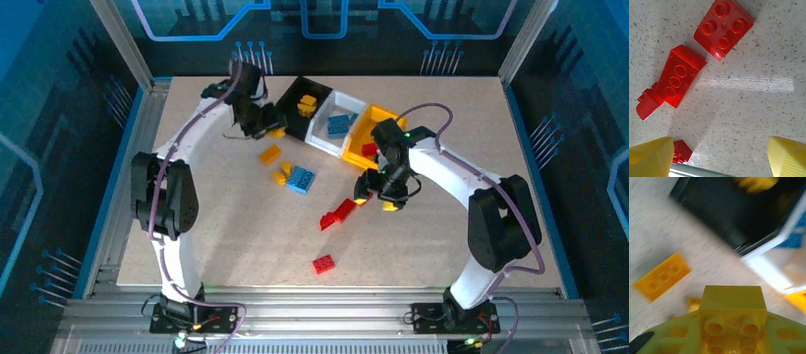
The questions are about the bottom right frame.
- Tell me the distance from the camera to the black bin at (723, 224).
- About 178 mm
- Tell me the width of the flat yellow brick at (662, 275) in the real world.
- About 31 mm
- Which is nearest the camera out of the flat yellow brick at (662, 275) and the small yellow studded brick at (734, 304)?
- The small yellow studded brick
- How far does the flat yellow brick at (662, 275) extend at its longest?
- About 62 mm
- Checking: how far is the flat yellow brick at (662, 275) from the black bin at (723, 224)?
- About 98 mm
